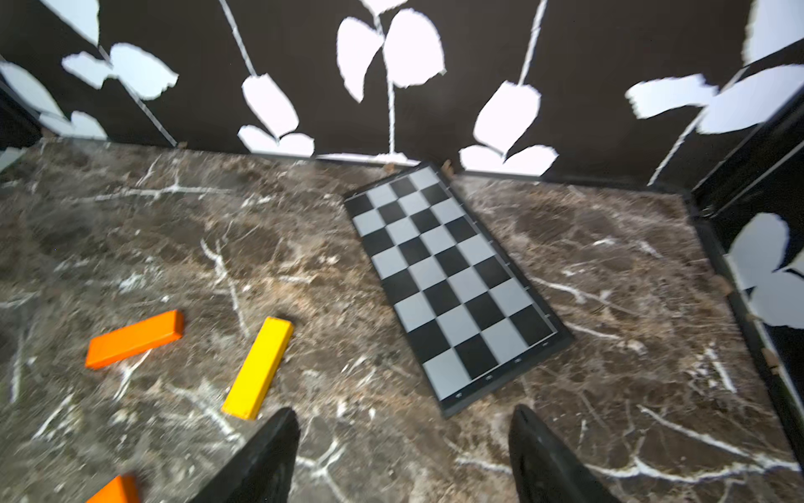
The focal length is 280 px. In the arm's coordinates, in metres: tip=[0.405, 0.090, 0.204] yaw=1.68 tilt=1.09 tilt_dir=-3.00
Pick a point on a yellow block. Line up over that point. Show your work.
Yellow block: at (258, 367)
Where the gripper would land: (409, 456)
Error right in the image ≈ -0.148 m
Error up in the image ≈ 0.064 m
Image right, in the arm's axes = (cos(yaw), sin(yaw)) = (cos(1.68), sin(1.68)) = (-0.109, 0.994)
Image up, in the arm's axes = (-sin(yaw), cos(yaw)) = (-0.994, -0.109)
Move = error right * image right + error up * image up = -0.148 * (-0.109, 0.994) + 0.064 * (-0.994, -0.109) = (-0.047, -0.154) m
New position = tip + move = (0.405, 0.090) + (-0.047, -0.154) = (0.358, -0.064) m
Length of the move = sqrt((-0.047)^2 + (-0.154)^2) = 0.161 m
Lined up before moving (within 0.02 m)? 0.161 >= 0.02, so no
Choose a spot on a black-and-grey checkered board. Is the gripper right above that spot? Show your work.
Black-and-grey checkered board: at (452, 279)
Where the gripper would land: (409, 456)
Error right in the image ≈ 0.047 m
Error up in the image ≈ 0.146 m
Image right, in the arm's axes = (cos(yaw), sin(yaw)) = (cos(1.68), sin(1.68)) = (-0.109, 0.994)
Image up, in the arm's axes = (-sin(yaw), cos(yaw)) = (-0.994, -0.109)
Move = error right * image right + error up * image up = 0.047 * (-0.109, 0.994) + 0.146 * (-0.994, -0.109) = (-0.150, 0.031) m
New position = tip + move = (0.405, 0.090) + (-0.150, 0.031) = (0.255, 0.121) m
Length of the move = sqrt((-0.150)^2 + 0.031^2) = 0.153 m
Lined up (within 0.02 m)? 0.153 >= 0.02, so no
